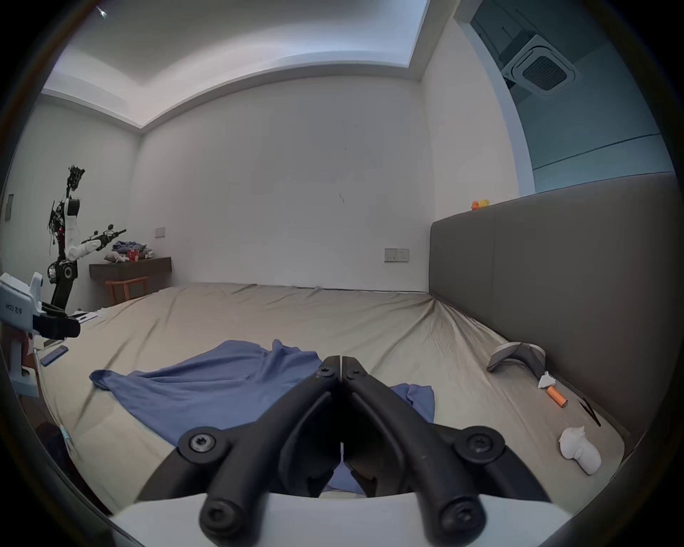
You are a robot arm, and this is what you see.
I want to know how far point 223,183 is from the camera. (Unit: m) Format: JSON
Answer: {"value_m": 1.36}
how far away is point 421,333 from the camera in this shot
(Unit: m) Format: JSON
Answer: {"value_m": 0.69}
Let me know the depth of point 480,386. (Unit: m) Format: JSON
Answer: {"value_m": 0.36}
